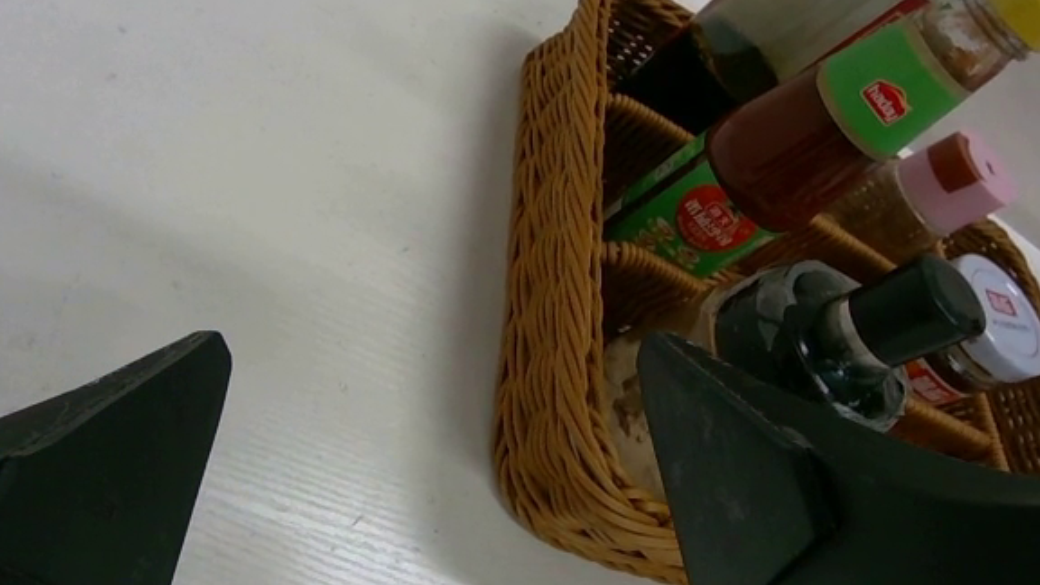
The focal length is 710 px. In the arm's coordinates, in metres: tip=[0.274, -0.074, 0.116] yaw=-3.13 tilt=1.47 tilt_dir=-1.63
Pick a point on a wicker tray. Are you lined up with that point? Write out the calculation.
Wicker tray: at (587, 141)
Where the gripper would land if lowered vertically: (268, 473)
Offset right in the picture ≈ 0.091 m
Offset up in the picture ≈ 0.130 m
Picture right, in the arm's axes = (cos(yaw), sin(yaw)) = (cos(-3.13), sin(-3.13)) = (-1.000, -0.012)
Picture up, in the arm's axes = (-sin(yaw), cos(yaw)) = (0.012, -1.000)
Move = offset right · picture right + offset up · picture up = 0.091 · (-1.000, -0.012) + 0.130 · (0.012, -1.000) = (-0.089, -0.131) m
New position = tip + move = (0.274, -0.074) + (-0.089, -0.131) = (0.185, -0.205) m
Distance to move = √((-0.089)² + (-0.131)²) = 0.158 m
Lined up (within 0.02 m)? 0.158 ≥ 0.02, so no
